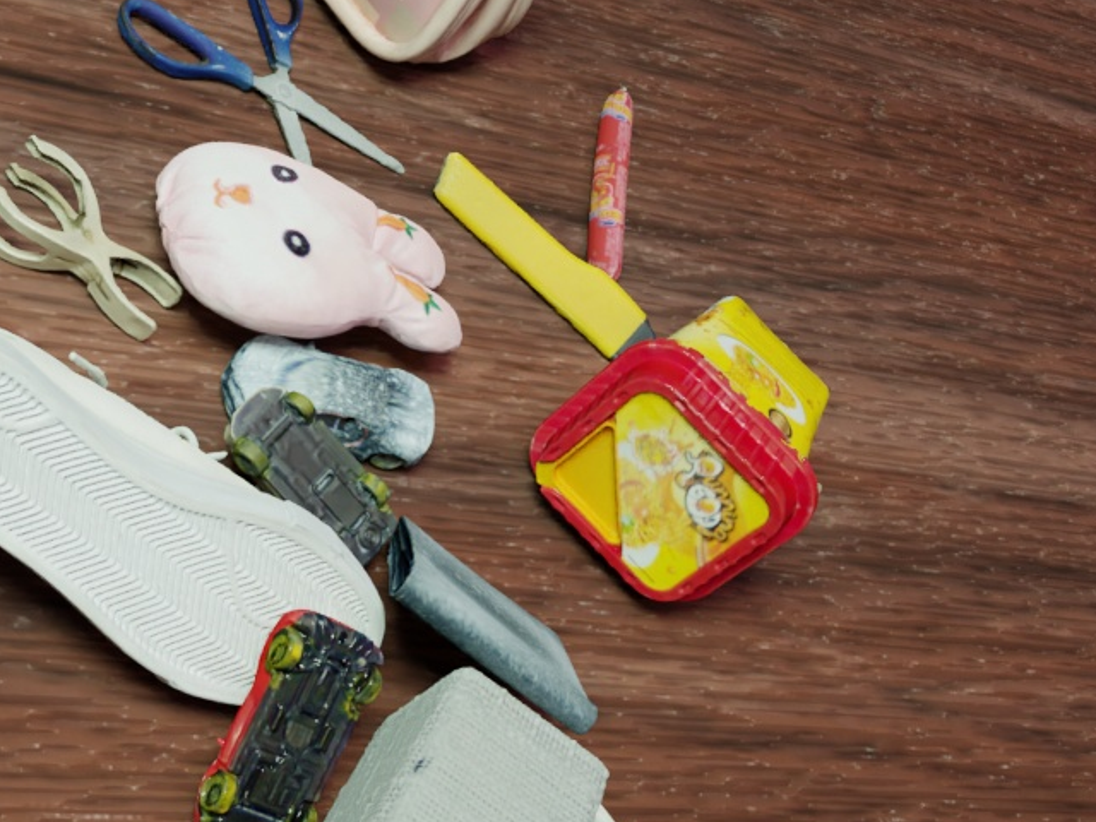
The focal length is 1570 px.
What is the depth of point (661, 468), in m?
0.719
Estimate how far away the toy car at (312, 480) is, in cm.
69.8
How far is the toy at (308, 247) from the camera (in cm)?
75.6
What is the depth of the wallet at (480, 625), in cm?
68.0
